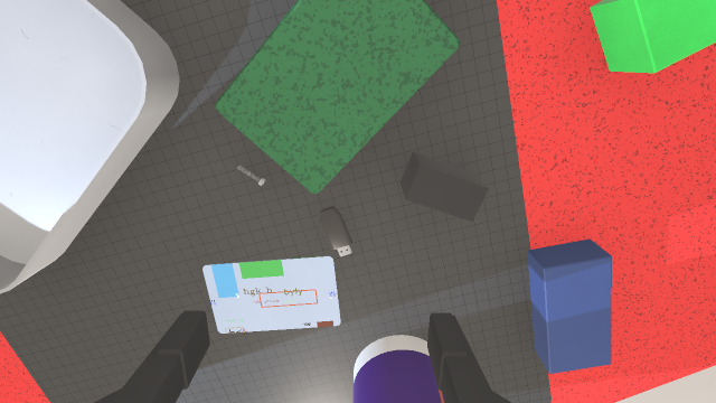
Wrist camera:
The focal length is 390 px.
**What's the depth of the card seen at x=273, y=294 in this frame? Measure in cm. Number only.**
26.2

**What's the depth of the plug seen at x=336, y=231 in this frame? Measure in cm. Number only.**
23.9

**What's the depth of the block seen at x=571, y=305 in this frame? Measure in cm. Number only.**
23.5

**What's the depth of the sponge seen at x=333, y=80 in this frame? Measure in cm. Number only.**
18.3

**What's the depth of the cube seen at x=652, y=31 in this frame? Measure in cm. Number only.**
17.4

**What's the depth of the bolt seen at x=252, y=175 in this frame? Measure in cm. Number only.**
23.1

